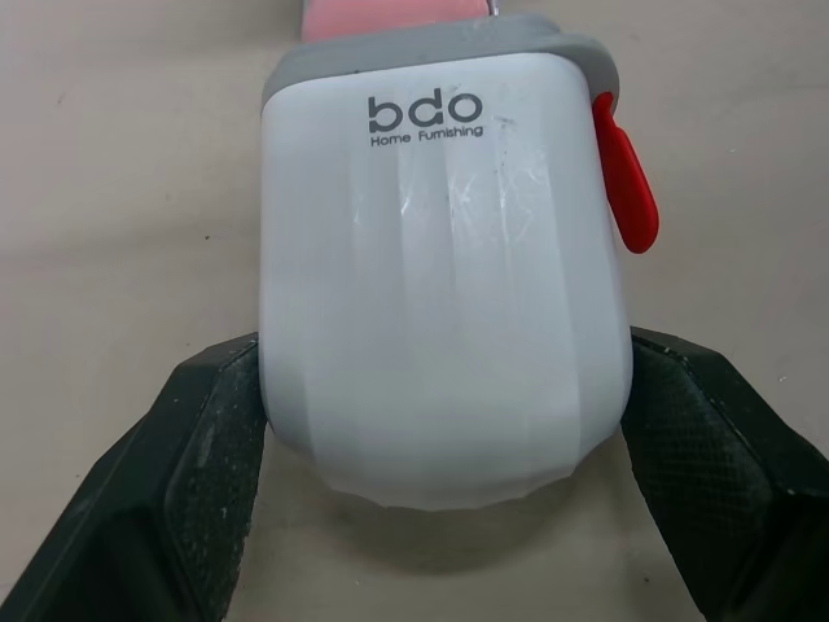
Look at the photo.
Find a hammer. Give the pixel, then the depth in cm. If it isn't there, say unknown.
unknown

